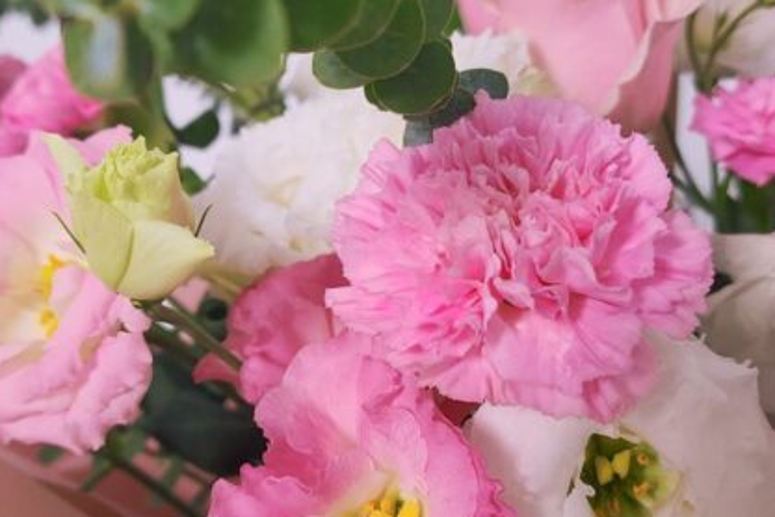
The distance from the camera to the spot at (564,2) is 45 cm.
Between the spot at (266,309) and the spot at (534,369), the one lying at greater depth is the spot at (266,309).
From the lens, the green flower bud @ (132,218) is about 35 cm away.
